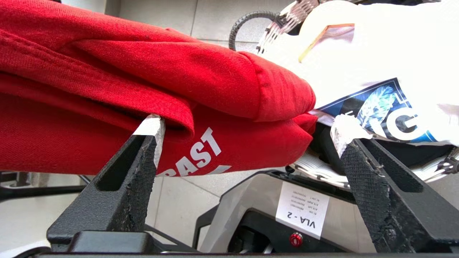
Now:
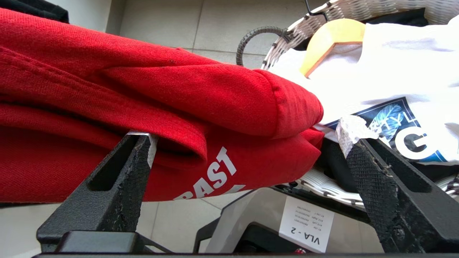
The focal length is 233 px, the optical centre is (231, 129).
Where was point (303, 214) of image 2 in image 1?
[299, 199]
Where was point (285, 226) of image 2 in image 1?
[281, 211]
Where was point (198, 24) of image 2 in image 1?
[195, 13]
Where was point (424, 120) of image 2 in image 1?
[415, 101]
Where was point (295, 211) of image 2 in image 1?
[291, 196]
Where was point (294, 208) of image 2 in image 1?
[290, 193]
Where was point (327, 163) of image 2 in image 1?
[321, 148]
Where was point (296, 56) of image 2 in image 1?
[290, 41]
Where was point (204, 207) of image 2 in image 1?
[203, 196]
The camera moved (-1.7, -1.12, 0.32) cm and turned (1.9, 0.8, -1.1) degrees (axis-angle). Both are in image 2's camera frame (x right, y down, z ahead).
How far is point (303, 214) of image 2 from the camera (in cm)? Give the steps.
Same point in image 1: (299, 199)
Lens distortion: small
Without the rotation = (299, 199) rotated by (-1.9, -0.8, 1.1) degrees = (295, 208)
Shift in x = 295 - 303 = -8 px, too small to triangulate
Estimated depth ≈ 49.3 cm
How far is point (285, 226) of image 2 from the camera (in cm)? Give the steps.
Same point in image 1: (281, 211)
Lens distortion: small
Without the rotation = (281, 211) rotated by (-1.9, -0.8, 1.1) degrees = (277, 220)
Shift in x = 277 - 285 = -8 px, too small to triangulate
Estimated depth ≈ 51.4 cm
